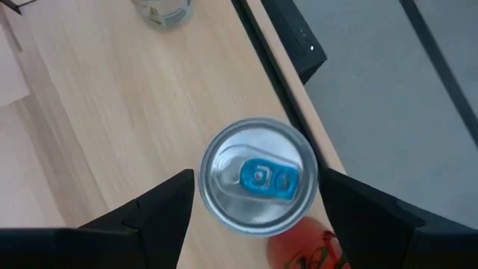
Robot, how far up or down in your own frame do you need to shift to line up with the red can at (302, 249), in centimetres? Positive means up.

-7.6

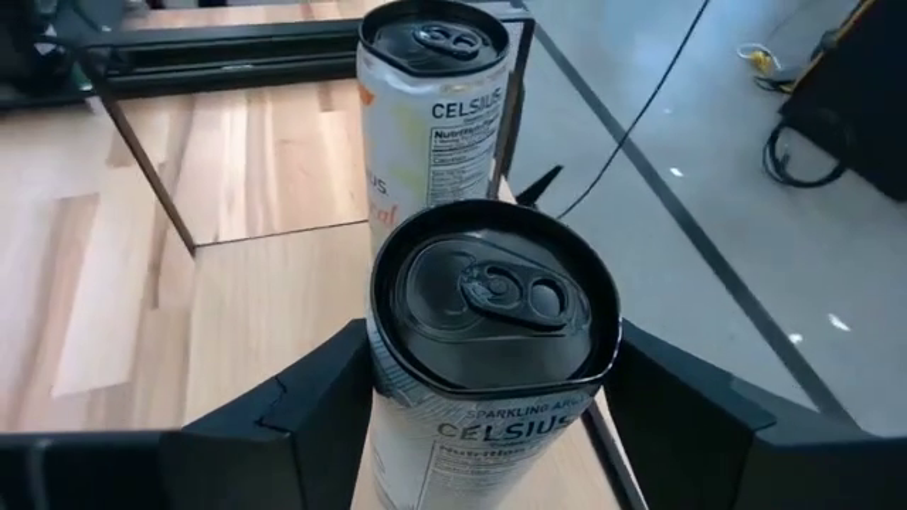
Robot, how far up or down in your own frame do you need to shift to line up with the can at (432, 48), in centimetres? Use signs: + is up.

6.8

